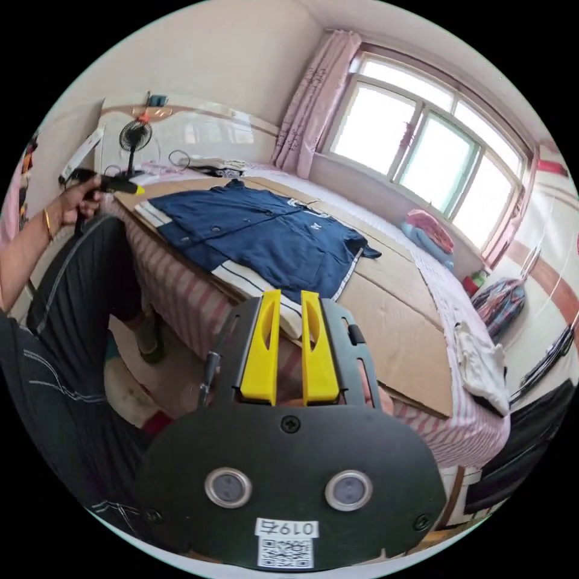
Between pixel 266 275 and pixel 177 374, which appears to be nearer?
pixel 266 275

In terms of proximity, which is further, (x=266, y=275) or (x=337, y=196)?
(x=337, y=196)

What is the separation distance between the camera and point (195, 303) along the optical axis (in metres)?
0.48

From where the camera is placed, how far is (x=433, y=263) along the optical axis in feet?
6.74

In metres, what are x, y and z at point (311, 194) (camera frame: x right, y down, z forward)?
(0.260, -1.415, 2.120)

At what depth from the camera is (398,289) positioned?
0.81m

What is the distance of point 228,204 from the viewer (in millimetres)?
847

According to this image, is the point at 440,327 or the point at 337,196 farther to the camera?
the point at 337,196

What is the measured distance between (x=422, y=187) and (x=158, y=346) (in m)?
5.17

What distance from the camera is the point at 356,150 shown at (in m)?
2.93

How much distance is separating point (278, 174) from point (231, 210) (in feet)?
8.20

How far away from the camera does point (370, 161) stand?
295.2cm

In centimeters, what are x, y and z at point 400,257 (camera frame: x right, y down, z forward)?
(93.5, -33.6, 129.2)

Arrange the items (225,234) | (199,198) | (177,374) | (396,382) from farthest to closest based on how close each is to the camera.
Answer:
(177,374) > (199,198) > (225,234) > (396,382)

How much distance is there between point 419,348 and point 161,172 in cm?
245.1

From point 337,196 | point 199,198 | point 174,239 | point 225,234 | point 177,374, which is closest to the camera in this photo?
point 174,239

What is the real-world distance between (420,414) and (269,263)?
69.5 cm

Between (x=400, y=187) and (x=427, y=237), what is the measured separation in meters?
1.37

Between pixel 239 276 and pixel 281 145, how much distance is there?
165.24 inches

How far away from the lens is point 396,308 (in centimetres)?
67.6

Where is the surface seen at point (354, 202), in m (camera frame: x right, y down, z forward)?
(1.356, -2.070, 3.289)

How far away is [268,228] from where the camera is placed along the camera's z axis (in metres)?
0.76

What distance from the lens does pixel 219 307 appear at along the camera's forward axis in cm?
47.1
